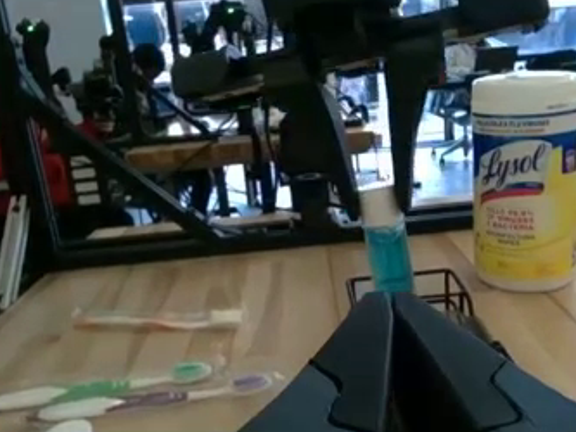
- fingertips to the toothbrush located at (249,384) along approach axis (cm): 28.0
- left or right from the jaws to the toothbrush located at (249,384): left
- the cap located at (379,209) fingertip range (cm): 17.6
- Wrist-cam up/down from the tool axis toward the toothbrush located at (249,384): down
